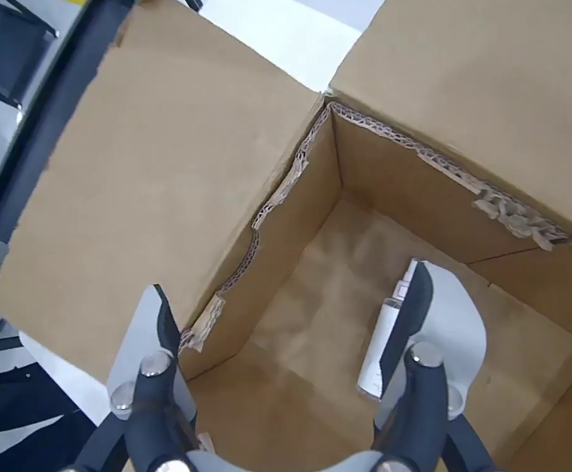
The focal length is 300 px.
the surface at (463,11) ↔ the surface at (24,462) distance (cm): 114
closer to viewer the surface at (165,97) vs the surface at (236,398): surface at (165,97)
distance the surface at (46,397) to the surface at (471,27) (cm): 109
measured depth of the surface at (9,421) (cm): 68
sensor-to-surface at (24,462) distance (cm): 69
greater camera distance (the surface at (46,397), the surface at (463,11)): surface at (46,397)
